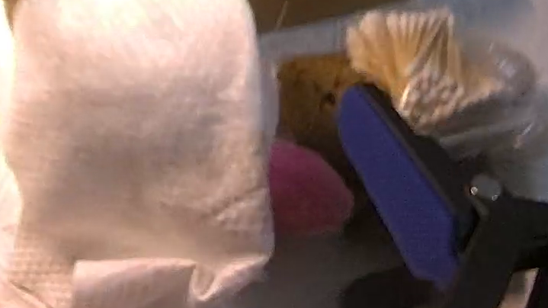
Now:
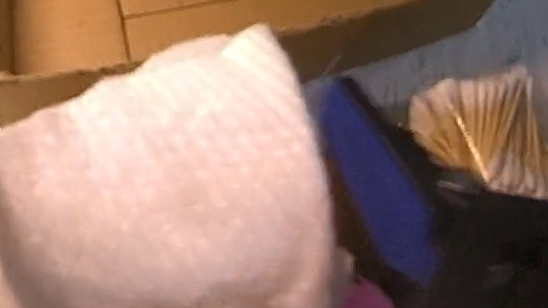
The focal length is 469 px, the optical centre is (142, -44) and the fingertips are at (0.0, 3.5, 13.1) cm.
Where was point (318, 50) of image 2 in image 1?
out of view
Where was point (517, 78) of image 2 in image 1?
[439, 13]
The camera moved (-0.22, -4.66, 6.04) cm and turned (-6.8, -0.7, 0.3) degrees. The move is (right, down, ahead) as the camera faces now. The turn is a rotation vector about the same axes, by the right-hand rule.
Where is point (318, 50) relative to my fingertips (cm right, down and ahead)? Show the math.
In image 1: out of view, so can't triangulate
Depth by eye: about 16.9 cm
Right of the camera: about 6.8 cm
Down from the camera: about 3.6 cm
Offset = (right, down, depth) - fingertips = (6.8, 3.6, 16.9) - (0.0, 3.5, 13.1) = (6.8, 0.1, 3.8) cm
Is that point where the fingertips would close? no
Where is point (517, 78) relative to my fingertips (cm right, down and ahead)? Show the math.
In image 1: (439, 13)
Lens distortion: too large to triangulate
Depth by eye: about 14.5 cm
Right of the camera: about 15.8 cm
Down from the camera: about 5.1 cm
Offset = (right, down, depth) - fingertips = (15.8, 5.1, 14.5) - (0.0, 3.5, 13.1) = (15.8, 1.6, 1.4) cm
Is that point where the fingertips would close? no
